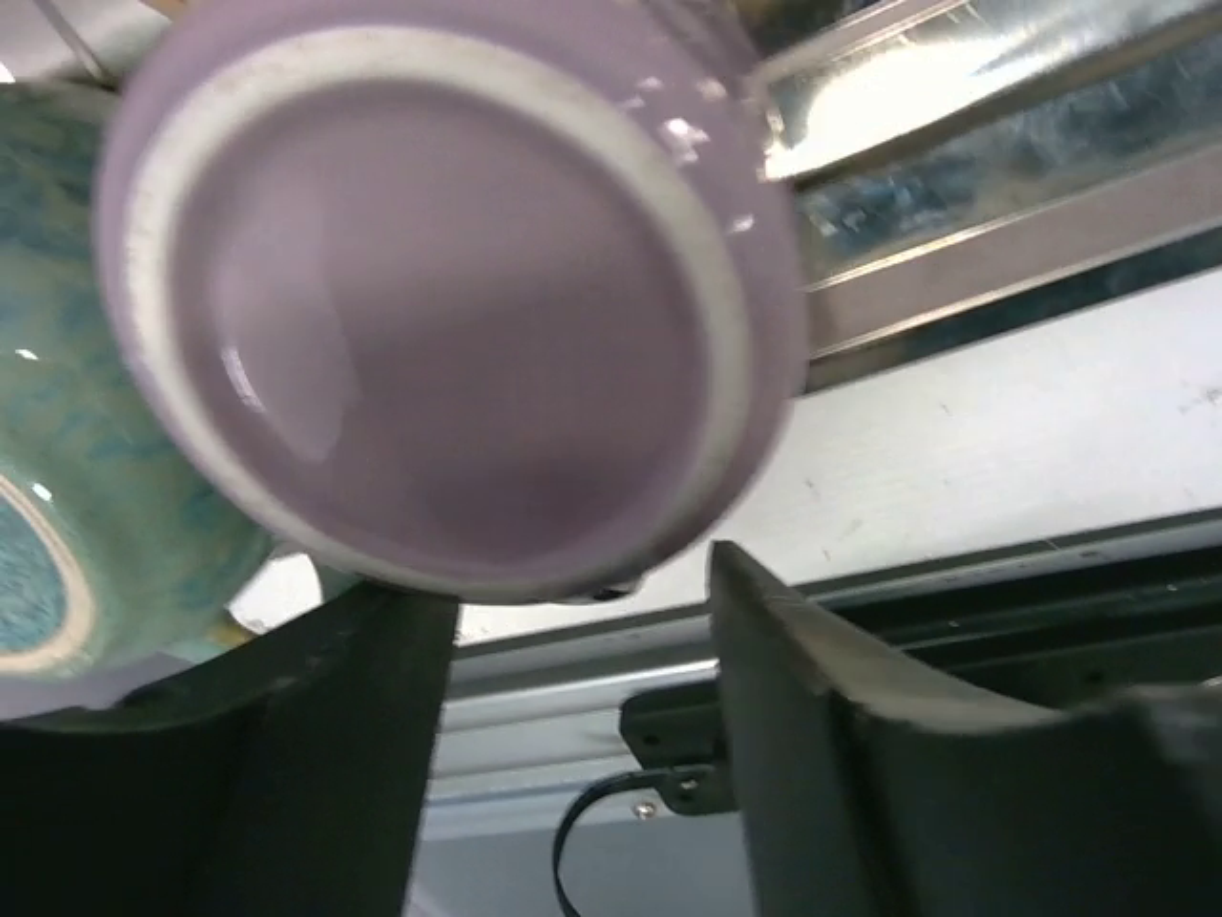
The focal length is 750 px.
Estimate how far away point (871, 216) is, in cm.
15.4
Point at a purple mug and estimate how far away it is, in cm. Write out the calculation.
Location: (447, 262)
Opposite edges: (107, 301), (800, 301)
Size in pixels = 800 - 107 = 693 px
True size ~ 8.7 cm
Depth = focal length * true size / size in pixels = 750 * 8.7 / 693 = 9.4 cm
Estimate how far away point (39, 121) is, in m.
0.121
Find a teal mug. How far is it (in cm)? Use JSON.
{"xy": [125, 554], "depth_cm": 11.7}
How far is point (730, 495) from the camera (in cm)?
10.6
